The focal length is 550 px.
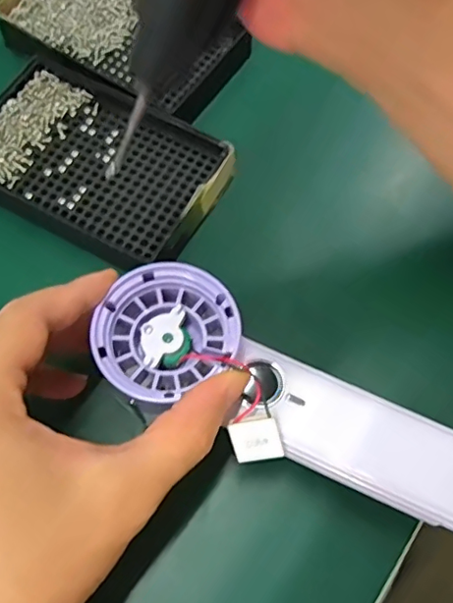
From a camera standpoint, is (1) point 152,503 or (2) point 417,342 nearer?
(1) point 152,503

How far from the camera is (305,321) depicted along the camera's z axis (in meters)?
0.392

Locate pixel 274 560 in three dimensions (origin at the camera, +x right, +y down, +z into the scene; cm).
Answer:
(2.3, 12.6, 26.2)

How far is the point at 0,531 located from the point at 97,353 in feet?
0.258

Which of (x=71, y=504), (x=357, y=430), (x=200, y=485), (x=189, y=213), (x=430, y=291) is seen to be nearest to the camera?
(x=71, y=504)

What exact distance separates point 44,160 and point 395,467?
24.8 cm

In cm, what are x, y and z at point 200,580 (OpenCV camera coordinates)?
(-1.2, 12.9, 24.9)

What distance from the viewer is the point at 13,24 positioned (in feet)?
1.170

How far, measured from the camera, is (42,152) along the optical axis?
1.059 feet

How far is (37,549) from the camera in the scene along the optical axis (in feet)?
0.573

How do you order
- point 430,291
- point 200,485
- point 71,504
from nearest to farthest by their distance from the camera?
point 71,504 < point 200,485 < point 430,291

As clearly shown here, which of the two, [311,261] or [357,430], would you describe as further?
[311,261]

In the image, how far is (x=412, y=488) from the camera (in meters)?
0.226

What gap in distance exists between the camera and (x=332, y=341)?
0.387m

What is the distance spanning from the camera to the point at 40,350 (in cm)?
20.4

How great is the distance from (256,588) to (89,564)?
106mm

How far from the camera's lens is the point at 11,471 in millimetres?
177

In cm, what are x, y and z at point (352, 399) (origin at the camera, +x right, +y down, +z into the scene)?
(5.5, 4.2, 23.8)

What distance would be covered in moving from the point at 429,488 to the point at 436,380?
0.499 ft

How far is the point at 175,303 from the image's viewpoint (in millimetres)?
248

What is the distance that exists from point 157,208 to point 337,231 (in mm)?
130

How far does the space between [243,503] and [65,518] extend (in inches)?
4.32

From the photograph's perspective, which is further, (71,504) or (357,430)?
(357,430)
